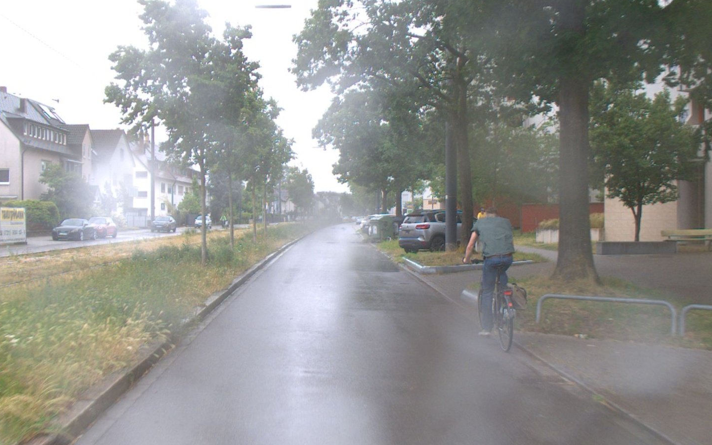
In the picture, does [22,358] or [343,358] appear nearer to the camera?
[22,358]

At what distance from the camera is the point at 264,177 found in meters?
33.4

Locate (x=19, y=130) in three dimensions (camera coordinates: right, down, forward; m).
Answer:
(-27.61, -7.19, 64.46)

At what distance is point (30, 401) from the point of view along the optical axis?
5372mm

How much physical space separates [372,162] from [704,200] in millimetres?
21292

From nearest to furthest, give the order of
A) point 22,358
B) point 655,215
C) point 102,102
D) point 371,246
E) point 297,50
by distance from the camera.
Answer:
point 22,358 < point 102,102 < point 297,50 < point 655,215 < point 371,246

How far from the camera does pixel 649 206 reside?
34061 millimetres

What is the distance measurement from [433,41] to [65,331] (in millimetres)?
14505

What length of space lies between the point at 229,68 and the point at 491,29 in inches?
252

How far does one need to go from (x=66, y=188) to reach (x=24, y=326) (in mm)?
63788

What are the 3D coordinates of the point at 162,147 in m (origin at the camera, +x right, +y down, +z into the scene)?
(-4.66, -1.73, 19.05)

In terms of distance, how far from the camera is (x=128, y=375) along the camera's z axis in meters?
7.10

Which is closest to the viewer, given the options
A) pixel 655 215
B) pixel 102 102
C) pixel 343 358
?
pixel 343 358

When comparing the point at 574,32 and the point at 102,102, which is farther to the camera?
the point at 102,102

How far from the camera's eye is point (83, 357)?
667cm

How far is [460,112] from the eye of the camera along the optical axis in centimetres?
2397

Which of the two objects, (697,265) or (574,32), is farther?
(697,265)

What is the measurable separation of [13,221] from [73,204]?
77.0ft

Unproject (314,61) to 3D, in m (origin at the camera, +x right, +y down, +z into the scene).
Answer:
(-1.24, -4.54, 23.58)

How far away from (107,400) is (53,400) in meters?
0.85

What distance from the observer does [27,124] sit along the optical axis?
65407 millimetres

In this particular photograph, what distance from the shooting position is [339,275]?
19.7 m

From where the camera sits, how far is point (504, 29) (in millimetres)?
13379
